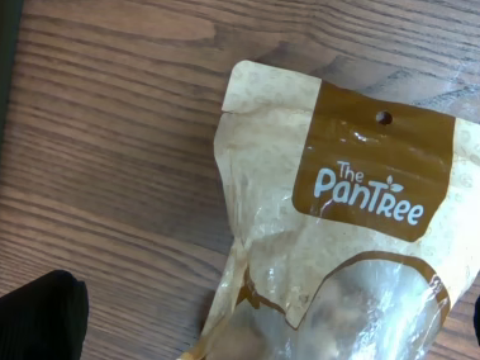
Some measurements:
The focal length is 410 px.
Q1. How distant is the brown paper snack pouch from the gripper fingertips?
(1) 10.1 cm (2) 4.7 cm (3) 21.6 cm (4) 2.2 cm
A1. (1) 10.1 cm

